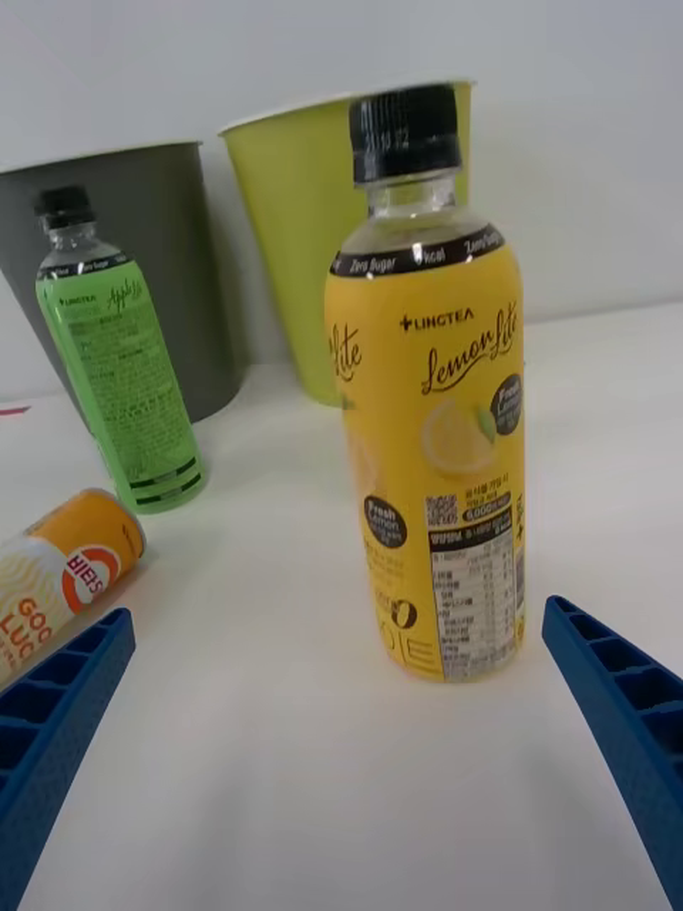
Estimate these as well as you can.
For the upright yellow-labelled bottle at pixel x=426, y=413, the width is 6cm.
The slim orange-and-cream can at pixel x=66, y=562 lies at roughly 28cm from the camera.
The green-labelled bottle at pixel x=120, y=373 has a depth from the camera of 34cm.
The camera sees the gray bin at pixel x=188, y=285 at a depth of 48cm.
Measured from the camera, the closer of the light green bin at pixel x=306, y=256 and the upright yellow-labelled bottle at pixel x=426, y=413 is the upright yellow-labelled bottle.
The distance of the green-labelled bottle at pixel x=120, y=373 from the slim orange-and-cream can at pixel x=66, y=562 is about 12cm.
